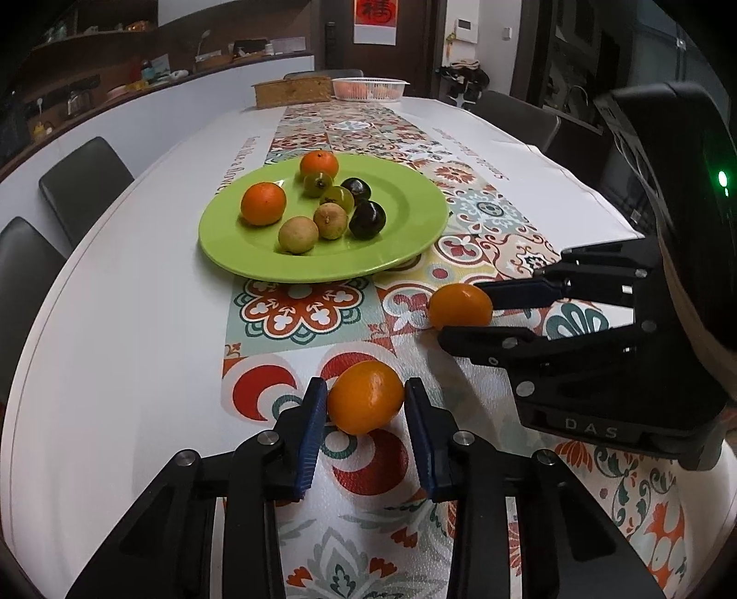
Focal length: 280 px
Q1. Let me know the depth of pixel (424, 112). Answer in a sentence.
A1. I'd estimate 64 centimeters.

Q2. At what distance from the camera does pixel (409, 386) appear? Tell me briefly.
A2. Close to 11 centimeters.

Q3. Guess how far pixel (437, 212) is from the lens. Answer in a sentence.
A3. Pixel (437, 212) sits about 22 centimeters away.

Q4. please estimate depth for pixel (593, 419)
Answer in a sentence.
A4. I'd estimate 6 centimeters.

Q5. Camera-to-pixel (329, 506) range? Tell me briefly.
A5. Estimated at 10 centimeters.

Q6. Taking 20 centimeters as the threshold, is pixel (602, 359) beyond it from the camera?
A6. nope

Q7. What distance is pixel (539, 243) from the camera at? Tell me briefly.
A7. About 24 centimeters from the camera.

